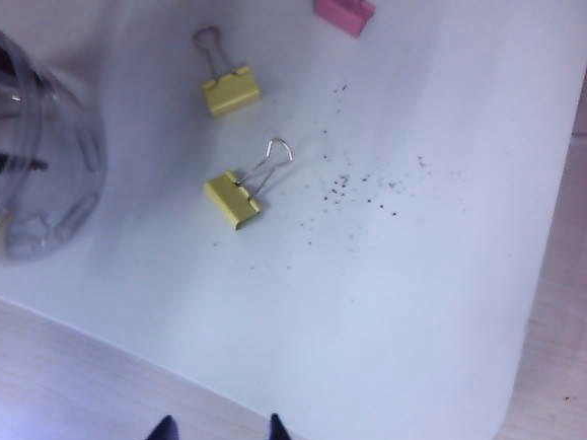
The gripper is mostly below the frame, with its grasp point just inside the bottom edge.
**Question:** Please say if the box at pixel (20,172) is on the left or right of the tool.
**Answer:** left

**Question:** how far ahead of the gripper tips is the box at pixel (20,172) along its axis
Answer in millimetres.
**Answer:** Roughly 155 mm ahead of the tips.

